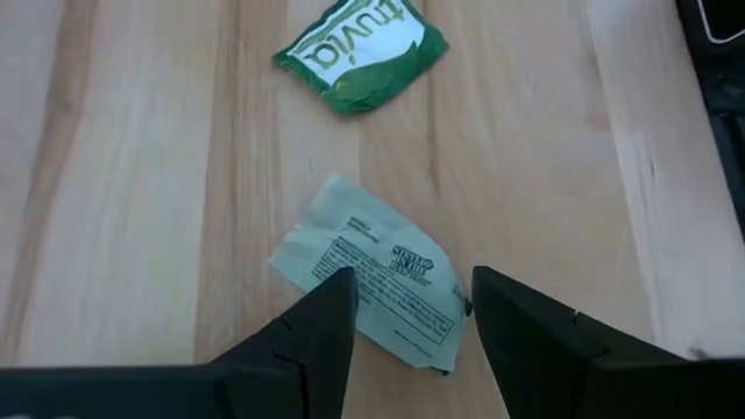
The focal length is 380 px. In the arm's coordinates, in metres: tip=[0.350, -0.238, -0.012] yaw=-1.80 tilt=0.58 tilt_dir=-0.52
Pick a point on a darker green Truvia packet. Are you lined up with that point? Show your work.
Darker green Truvia packet: pixel (362, 50)
Where the gripper would land: (410, 279)
Gap right in the image: about -0.014 m
Gap up in the image: about 0.075 m
Image right, in the arm's axes = (cos(yaw), sin(yaw)) = (cos(-1.80), sin(-1.80)) = (-0.227, -0.974)
Image up, in the arm's axes = (-sin(yaw), cos(yaw)) = (0.974, -0.227)
Move = gap right * image right + gap up * image up = -0.014 * (-0.227, -0.974) + 0.075 * (0.974, -0.227) = (0.076, -0.003) m
Target = tip + move = (0.350, -0.238) + (0.076, -0.003) = (0.426, -0.241) m
Distance to move = sqrt(0.076^2 + (-0.003)^2) = 0.076 m
Lined up (within 0.02 m)? 0.076 >= 0.02, so no
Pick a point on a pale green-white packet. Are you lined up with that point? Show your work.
Pale green-white packet: pixel (370, 270)
Where the gripper would land: (410, 279)
Gap right in the image: about -0.012 m
Gap up in the image: about 0.002 m
Image right, in the arm's axes = (cos(yaw), sin(yaw)) = (cos(-1.80), sin(-1.80)) = (-0.227, -0.974)
Image up, in the arm's axes = (-sin(yaw), cos(yaw)) = (0.974, -0.227)
Move = gap right * image right + gap up * image up = -0.012 * (-0.227, -0.974) + 0.002 * (0.974, -0.227) = (0.005, 0.011) m
Target = tip + move = (0.350, -0.238) + (0.005, 0.011) = (0.355, -0.227) m
Distance to move = sqrt(0.005^2 + 0.011^2) = 0.012 m
Lined up (within 0.02 m)? 0.012 < 0.02, so yes
